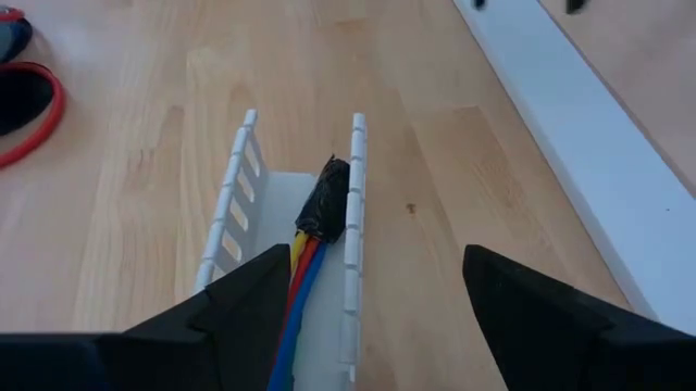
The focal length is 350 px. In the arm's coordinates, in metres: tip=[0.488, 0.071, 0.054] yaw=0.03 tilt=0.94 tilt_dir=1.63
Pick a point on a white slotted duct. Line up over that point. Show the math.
White slotted duct: pixel (355, 185)
Where the gripper would land: (380, 306)
Offset right in the image ≈ -0.008 m
Offset up in the image ≈ 0.028 m
Image right, in the arm's axes = (cos(yaw), sin(yaw)) = (cos(0.03), sin(0.03)) = (1.000, 0.030)
Image up, in the arm's axes = (-sin(yaw), cos(yaw)) = (-0.030, 1.000)
Move = offset right × image right + offset up × image up = -0.008 × (1.000, 0.030) + 0.028 × (-0.030, 1.000) = (-0.009, 0.028) m
New position = tip + move = (0.488, 0.071) + (-0.009, 0.028) = (0.479, 0.099) m
Length of the move = √((-0.009)² + 0.028²) = 0.029 m
Lined up to begin with (within 0.02 m)? 0.029 ≥ 0.02, so no
